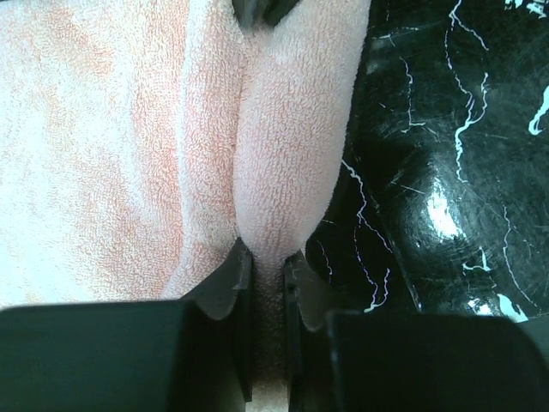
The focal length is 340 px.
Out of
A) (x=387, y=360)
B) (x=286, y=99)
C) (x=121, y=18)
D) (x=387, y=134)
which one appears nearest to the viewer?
(x=387, y=360)

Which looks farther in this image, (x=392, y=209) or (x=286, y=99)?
(x=392, y=209)

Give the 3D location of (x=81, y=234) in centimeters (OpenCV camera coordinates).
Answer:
(-10.8, 1.4, 18.6)

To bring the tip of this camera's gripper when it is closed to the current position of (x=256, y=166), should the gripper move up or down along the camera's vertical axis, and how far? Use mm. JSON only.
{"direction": "up", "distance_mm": 35}

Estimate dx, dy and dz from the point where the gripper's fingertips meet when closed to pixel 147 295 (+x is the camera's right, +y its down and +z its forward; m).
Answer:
(-0.064, 0.025, 0.023)

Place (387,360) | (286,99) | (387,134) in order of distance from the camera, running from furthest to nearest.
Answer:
(387,134) → (286,99) → (387,360)

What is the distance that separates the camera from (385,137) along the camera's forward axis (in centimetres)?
14.4

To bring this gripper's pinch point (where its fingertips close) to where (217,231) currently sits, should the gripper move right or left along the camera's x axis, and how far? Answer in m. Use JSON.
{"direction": "left", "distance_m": 0.023}

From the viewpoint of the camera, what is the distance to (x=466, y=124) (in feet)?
0.439

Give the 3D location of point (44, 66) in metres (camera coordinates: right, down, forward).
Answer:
(-0.130, -0.080, 0.186)

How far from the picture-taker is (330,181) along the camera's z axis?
13.0 centimetres

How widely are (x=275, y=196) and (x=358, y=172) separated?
4.6 centimetres

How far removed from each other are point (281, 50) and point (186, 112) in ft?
0.153

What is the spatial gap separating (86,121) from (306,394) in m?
0.178

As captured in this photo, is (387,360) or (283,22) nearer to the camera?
(387,360)

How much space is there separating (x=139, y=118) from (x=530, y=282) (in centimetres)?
18.9

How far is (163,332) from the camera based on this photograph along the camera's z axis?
34 millimetres

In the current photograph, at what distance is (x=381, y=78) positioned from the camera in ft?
0.465

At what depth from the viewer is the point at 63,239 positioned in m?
0.190

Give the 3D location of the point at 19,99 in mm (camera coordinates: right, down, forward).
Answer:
(-150, -64, 194)

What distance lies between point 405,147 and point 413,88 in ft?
0.079

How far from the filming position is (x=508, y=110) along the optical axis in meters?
0.129

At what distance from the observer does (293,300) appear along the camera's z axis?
0.086 metres

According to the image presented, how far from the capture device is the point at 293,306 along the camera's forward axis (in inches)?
3.31

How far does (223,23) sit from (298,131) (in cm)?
5.3

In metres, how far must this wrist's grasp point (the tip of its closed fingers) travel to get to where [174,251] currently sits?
0.051
